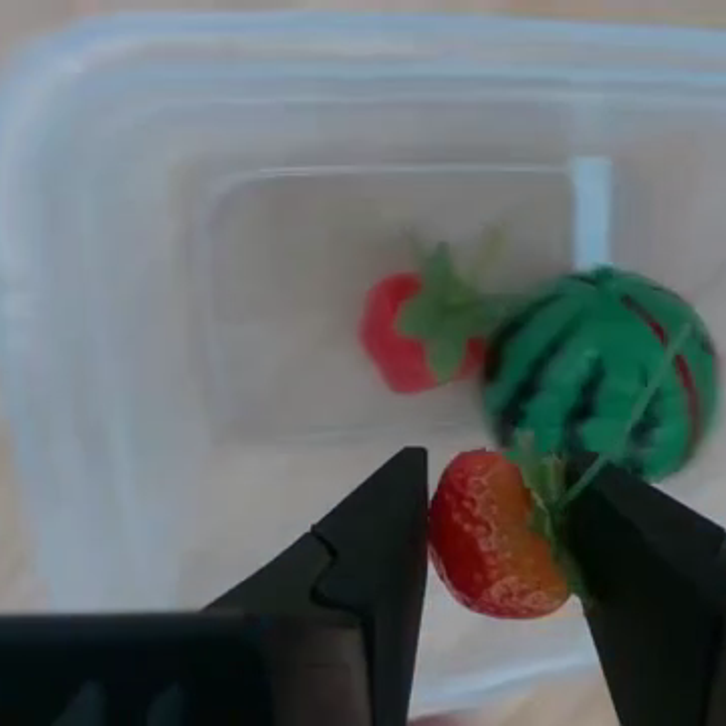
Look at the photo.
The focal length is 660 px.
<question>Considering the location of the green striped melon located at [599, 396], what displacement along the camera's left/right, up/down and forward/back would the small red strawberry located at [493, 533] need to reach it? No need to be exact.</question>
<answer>0.03 m right, 0.02 m up and 0.06 m forward</answer>
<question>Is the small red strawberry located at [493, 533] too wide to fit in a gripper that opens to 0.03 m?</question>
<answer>No</answer>
